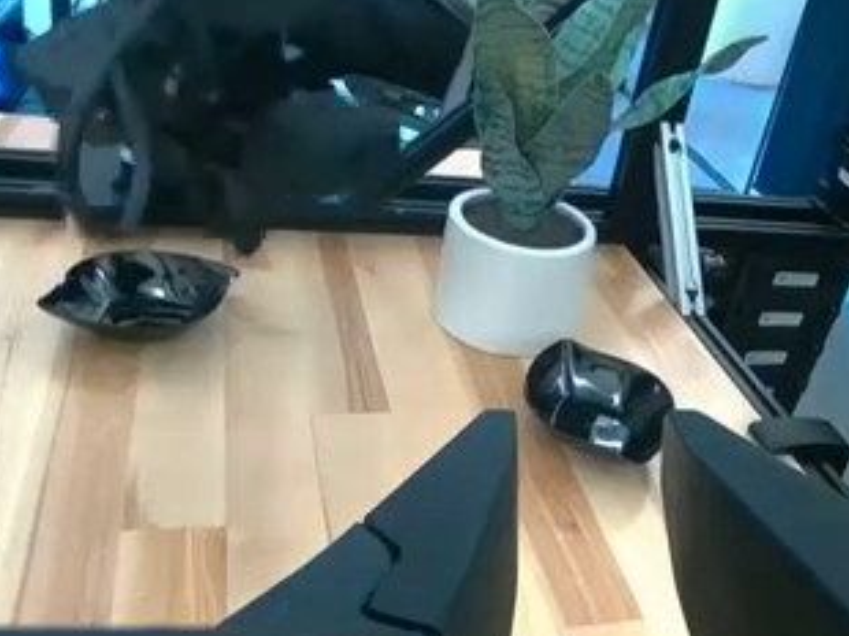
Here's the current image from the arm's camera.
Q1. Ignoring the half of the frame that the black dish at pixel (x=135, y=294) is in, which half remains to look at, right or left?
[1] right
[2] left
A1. [1]

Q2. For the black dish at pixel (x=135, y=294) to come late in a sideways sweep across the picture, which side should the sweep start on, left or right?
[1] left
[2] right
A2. [2]

